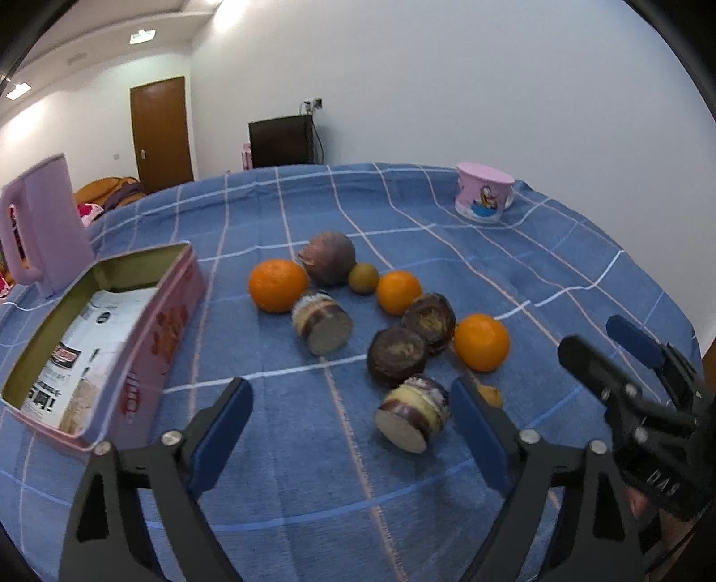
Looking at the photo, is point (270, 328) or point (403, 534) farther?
point (270, 328)

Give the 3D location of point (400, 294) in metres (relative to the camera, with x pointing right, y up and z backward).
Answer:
(0.036, 0.009, -0.195)

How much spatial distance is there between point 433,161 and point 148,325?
127.9 centimetres

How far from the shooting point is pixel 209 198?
379mm

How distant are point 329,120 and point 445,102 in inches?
30.82

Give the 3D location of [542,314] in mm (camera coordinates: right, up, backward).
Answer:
(171, -7, -199)

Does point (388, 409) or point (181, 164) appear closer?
point (388, 409)

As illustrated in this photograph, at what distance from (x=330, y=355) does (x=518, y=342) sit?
14.4 centimetres

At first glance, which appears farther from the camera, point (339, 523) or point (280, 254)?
point (280, 254)

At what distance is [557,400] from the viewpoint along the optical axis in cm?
13.9

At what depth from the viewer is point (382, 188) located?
43.3 centimetres

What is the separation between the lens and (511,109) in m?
0.704

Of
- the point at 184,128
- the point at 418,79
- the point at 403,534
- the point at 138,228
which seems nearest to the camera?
the point at 403,534

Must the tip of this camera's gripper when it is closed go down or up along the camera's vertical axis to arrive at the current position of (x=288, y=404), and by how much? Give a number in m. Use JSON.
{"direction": "down", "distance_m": 0.021}

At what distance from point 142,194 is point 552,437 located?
12.156 ft

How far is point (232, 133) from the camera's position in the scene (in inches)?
89.05

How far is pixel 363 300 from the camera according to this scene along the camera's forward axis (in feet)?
0.740

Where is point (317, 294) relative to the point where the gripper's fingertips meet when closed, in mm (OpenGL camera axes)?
(-21, 42, -48)

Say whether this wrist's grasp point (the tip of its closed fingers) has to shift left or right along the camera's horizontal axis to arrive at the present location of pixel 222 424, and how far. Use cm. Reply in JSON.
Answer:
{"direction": "left", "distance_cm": 4.5}

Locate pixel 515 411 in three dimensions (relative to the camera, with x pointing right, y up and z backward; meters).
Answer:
(0.102, -0.065, -0.137)

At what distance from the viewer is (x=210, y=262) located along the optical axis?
0.915 feet

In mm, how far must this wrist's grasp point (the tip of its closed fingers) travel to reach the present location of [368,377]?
37

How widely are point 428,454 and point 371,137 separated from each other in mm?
1507

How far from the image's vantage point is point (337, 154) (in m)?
1.489

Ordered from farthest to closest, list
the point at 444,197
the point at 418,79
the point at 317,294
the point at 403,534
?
1. the point at 418,79
2. the point at 444,197
3. the point at 317,294
4. the point at 403,534

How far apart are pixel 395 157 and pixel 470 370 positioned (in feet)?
4.396

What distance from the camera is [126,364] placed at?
11.4 centimetres
